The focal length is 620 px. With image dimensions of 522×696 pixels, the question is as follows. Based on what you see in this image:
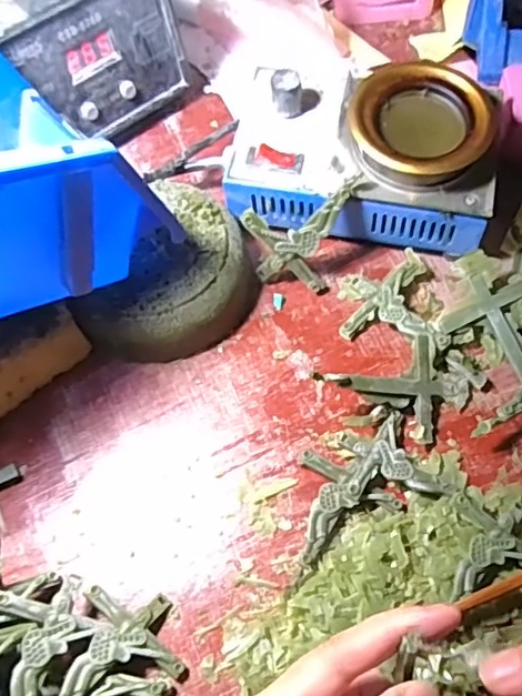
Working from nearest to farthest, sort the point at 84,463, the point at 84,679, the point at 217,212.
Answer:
1. the point at 84,679
2. the point at 84,463
3. the point at 217,212

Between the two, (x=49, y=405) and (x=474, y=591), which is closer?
(x=474, y=591)

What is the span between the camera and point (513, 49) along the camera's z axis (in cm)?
40.7

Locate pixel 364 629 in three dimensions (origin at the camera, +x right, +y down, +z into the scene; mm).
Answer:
(38, 104, 214)

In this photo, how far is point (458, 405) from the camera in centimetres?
33.3

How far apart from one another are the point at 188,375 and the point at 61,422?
72mm

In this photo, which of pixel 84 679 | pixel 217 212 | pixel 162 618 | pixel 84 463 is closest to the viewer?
pixel 84 679

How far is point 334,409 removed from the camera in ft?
1.120

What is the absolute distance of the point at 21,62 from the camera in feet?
1.219

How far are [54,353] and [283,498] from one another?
145 millimetres

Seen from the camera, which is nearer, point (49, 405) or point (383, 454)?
point (383, 454)

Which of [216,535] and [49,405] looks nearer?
[216,535]

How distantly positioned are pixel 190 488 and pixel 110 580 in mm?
59

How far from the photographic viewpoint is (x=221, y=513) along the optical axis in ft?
1.038

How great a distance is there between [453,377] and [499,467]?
55mm

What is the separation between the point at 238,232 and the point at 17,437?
0.165 metres

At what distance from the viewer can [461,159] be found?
1.118 feet

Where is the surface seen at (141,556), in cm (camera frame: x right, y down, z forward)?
(-6.0, 10.6, 31.0)

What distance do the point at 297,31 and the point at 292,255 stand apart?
0.627ft

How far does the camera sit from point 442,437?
1.076ft

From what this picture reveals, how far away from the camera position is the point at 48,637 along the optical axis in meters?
0.269

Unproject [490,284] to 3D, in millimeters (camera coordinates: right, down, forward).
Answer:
(130, -35, 349)

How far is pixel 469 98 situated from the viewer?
0.361 metres
